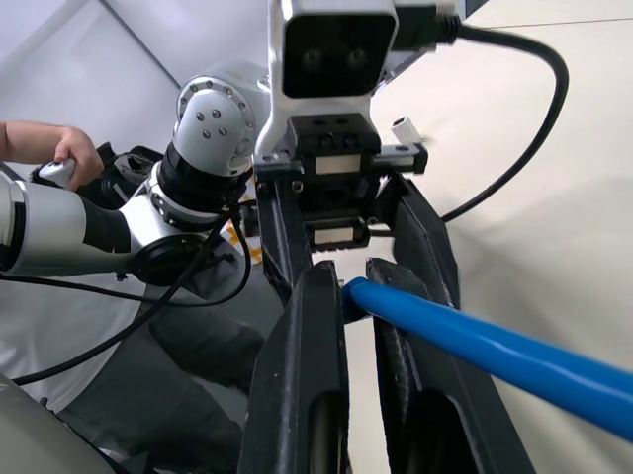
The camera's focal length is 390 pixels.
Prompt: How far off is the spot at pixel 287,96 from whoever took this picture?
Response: 153mm.

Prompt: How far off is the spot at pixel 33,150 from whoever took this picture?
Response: 753mm.

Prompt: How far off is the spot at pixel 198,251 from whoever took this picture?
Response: 321mm.

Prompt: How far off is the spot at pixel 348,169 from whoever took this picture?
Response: 155mm.

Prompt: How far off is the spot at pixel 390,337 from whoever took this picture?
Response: 69mm.

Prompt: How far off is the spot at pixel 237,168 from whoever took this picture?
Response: 272mm.

